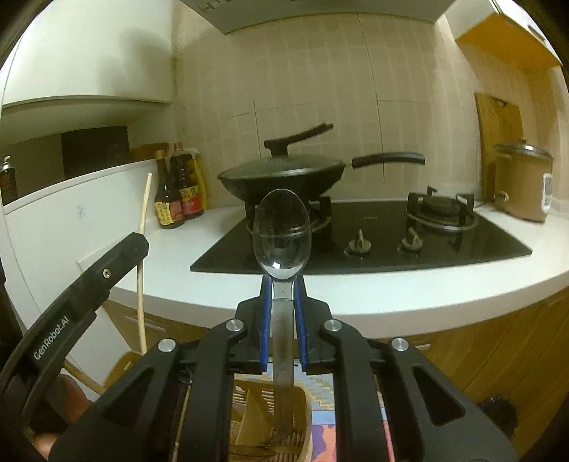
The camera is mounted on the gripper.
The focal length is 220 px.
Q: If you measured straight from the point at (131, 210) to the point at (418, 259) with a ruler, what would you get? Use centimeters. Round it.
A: 79
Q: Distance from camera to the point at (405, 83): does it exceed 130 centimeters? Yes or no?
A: No
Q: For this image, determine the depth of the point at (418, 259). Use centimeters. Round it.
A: 32
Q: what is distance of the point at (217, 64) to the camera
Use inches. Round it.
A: 27
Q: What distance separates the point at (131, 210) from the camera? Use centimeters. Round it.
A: 59
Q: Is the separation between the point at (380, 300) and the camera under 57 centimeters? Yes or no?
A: Yes
